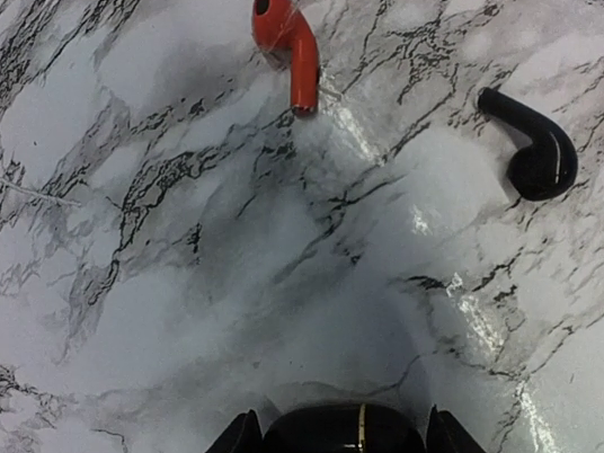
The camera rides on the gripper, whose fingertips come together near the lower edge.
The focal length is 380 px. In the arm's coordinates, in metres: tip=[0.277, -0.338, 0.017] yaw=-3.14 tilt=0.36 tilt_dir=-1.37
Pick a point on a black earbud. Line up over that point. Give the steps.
Black earbud: at (542, 169)
Where the gripper would land: (344, 432)
Gap right in the image ≈ 0.047 m
Gap up in the image ≈ 0.068 m
Image right, in the arm's axes = (cos(yaw), sin(yaw)) = (cos(-3.14), sin(-3.14)) = (-1.000, -0.002)
Image up, in the arm's axes = (-sin(yaw), cos(yaw)) = (0.002, -1.000)
Move = gap right * image right + gap up * image up = 0.047 * (-1.000, -0.002) + 0.068 * (0.002, -1.000) = (-0.047, -0.068) m
Goal = tip + move = (0.277, -0.338) + (-0.047, -0.068) = (0.230, -0.406) m
Length of the move = sqrt((-0.047)^2 + (-0.068)^2) = 0.083 m
Lined up before the move (within 0.02 m)? 0.083 >= 0.02, so no
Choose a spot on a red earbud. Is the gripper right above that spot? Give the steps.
Red earbud: at (282, 28)
Where the gripper would land: (344, 432)
Gap right in the image ≈ -0.013 m
Gap up in the image ≈ 0.102 m
Image right, in the arm's axes = (cos(yaw), sin(yaw)) = (cos(-3.14), sin(-3.14)) = (-1.000, -0.002)
Image up, in the arm's axes = (-sin(yaw), cos(yaw)) = (0.002, -1.000)
Move = gap right * image right + gap up * image up = -0.013 * (-1.000, -0.002) + 0.102 * (0.002, -1.000) = (0.013, -0.102) m
Goal = tip + move = (0.277, -0.338) + (0.013, -0.102) = (0.290, -0.440) m
Length of the move = sqrt(0.013^2 + (-0.102)^2) = 0.103 m
Lined up (within 0.02 m)? 0.103 >= 0.02, so no
